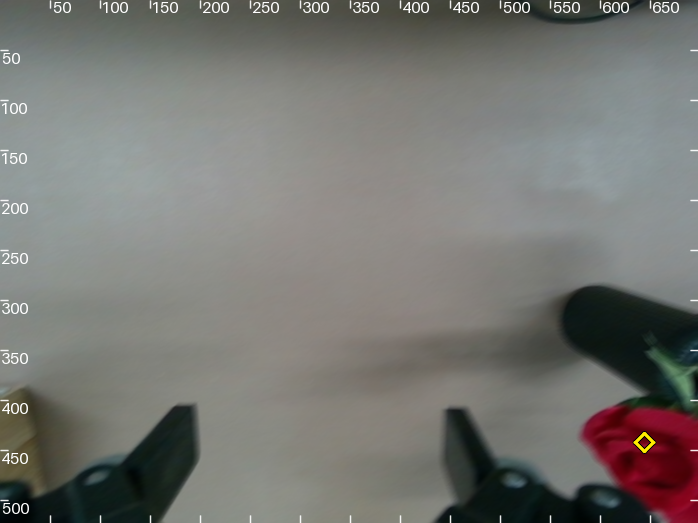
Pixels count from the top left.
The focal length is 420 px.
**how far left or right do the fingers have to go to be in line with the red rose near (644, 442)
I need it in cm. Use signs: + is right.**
17.0

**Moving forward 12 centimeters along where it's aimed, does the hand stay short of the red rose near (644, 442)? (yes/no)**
No

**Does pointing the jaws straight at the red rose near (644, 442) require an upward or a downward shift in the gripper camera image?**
down

